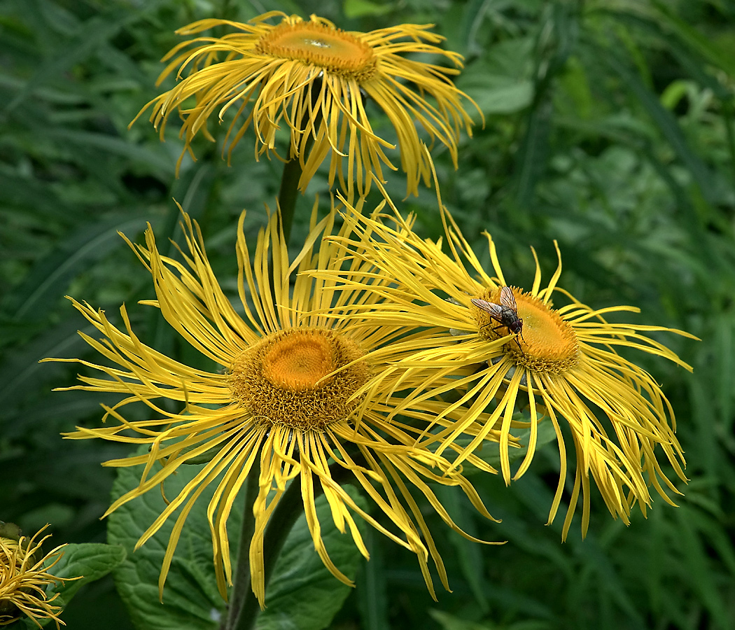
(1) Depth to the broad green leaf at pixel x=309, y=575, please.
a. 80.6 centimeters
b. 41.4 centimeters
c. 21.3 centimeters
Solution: c
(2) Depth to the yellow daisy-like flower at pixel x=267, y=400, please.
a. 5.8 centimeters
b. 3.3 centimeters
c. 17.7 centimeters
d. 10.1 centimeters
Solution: c
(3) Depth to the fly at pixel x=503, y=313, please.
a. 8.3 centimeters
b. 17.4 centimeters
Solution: b
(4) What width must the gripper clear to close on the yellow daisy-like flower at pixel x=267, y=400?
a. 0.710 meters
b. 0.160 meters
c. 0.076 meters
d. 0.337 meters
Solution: c
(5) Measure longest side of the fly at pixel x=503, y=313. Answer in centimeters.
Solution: 1.1 centimeters
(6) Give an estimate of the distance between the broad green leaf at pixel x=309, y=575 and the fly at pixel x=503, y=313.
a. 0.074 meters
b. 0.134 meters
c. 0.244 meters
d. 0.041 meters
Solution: a
